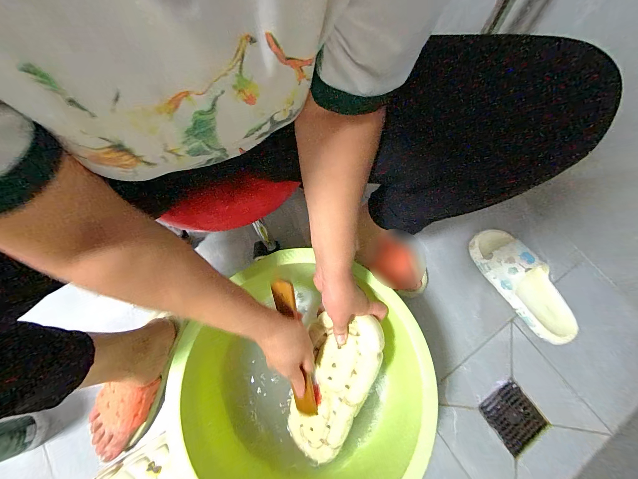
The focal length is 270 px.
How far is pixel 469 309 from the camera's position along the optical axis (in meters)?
0.605

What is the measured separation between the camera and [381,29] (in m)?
0.184

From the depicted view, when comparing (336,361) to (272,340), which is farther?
(336,361)

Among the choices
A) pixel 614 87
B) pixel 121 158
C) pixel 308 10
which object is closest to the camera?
pixel 308 10

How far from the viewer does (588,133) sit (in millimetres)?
226

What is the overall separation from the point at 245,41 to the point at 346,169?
164 mm

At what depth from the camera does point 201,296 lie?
0.290 m

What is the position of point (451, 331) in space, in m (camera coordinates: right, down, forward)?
(0.289, 0.201, 0.596)

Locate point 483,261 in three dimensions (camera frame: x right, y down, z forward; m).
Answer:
(0.364, 0.049, 0.606)

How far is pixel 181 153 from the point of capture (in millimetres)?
210

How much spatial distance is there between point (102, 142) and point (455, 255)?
26.09 inches

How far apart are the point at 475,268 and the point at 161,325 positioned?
2.243 feet

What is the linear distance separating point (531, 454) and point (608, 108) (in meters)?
0.617

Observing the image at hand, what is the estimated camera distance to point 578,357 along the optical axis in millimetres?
660

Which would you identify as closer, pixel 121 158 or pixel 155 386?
pixel 121 158

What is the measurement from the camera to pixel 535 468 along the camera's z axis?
50.9cm

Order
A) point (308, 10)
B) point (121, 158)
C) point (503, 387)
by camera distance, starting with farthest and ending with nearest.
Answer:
point (503, 387) > point (121, 158) > point (308, 10)

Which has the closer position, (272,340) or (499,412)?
(272,340)

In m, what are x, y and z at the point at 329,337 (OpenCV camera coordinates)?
(0.016, 0.157, 0.436)

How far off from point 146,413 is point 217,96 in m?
0.573

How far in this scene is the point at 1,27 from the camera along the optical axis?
4.21 inches

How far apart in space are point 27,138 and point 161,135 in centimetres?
6.6

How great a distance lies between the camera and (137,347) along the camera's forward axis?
0.484 meters
